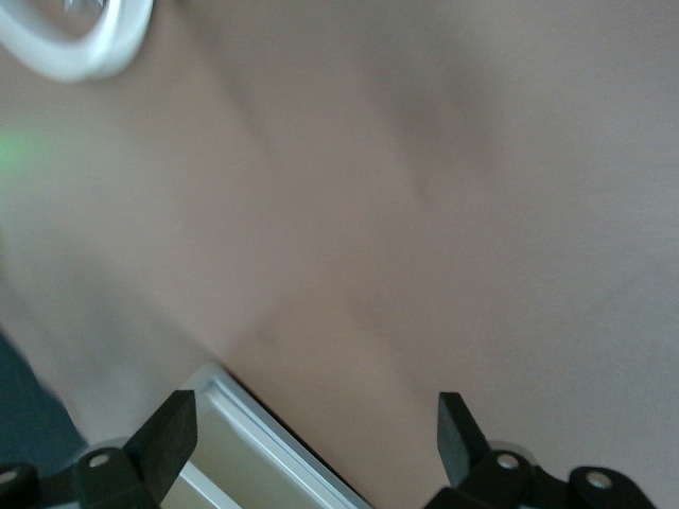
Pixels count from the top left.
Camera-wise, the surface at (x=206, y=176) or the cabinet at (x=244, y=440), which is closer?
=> Closer: the surface at (x=206, y=176)
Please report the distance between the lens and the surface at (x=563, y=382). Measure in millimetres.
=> It's about 258 mm away.
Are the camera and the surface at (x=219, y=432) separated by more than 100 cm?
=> No
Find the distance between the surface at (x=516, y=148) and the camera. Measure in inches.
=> Its depth is about 8.2 in.
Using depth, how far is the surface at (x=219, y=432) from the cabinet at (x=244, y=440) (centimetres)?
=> Somewhere around 3.0 cm.
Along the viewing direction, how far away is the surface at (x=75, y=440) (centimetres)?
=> Roughly 68.9 cm from the viewpoint.
